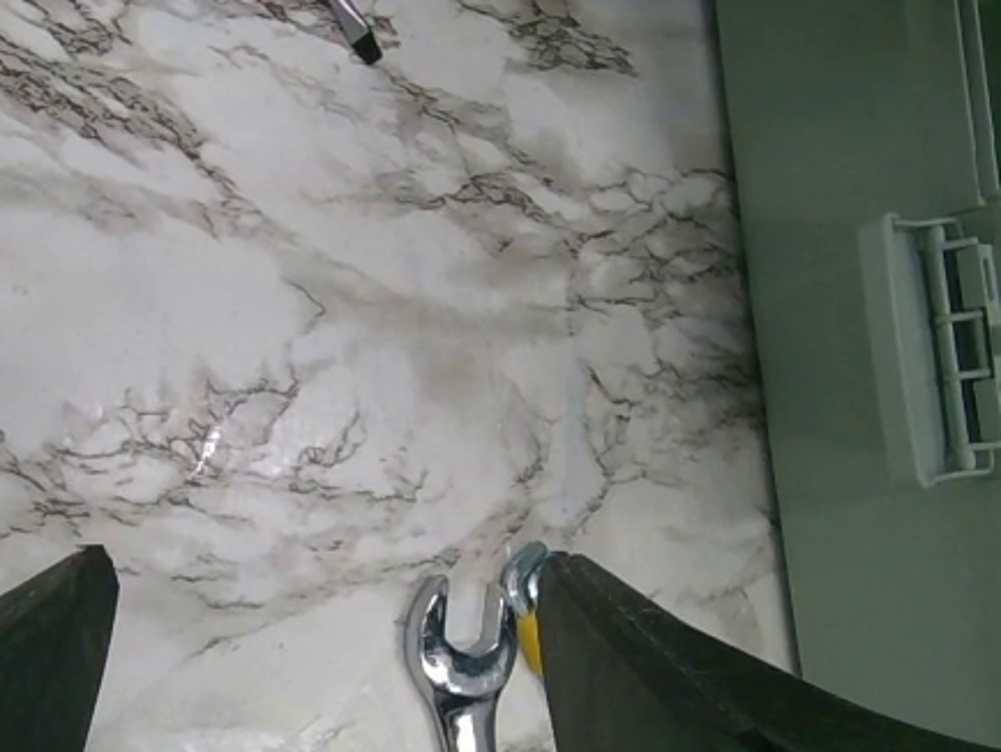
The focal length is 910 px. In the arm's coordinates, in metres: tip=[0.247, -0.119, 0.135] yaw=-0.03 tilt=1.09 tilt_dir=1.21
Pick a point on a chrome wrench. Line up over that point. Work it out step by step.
Chrome wrench: at (462, 683)
Spot straight below the gripper: (118, 577)
Gap right in the picture ~ 0.114 m
Gap up in the picture ~ -0.036 m
Picture right, in the arm's axes = (cos(yaw), sin(yaw)) = (cos(-0.03), sin(-0.03)) = (1.000, -0.030)
Picture up, in the arm's axes = (-sin(yaw), cos(yaw)) = (0.030, 1.000)
Move = gap right * picture right + gap up * picture up = 0.114 * (1.000, -0.030) + (-0.036) * (0.030, 1.000) = (0.113, -0.039) m
New position = tip + move = (0.247, -0.119) + (0.113, -0.039) = (0.360, -0.158) m
Distance to move = sqrt(0.113**2 + (-0.039)**2) = 0.120 m
Lined up before moving (within 0.02 m)? 0.120 >= 0.02, so no
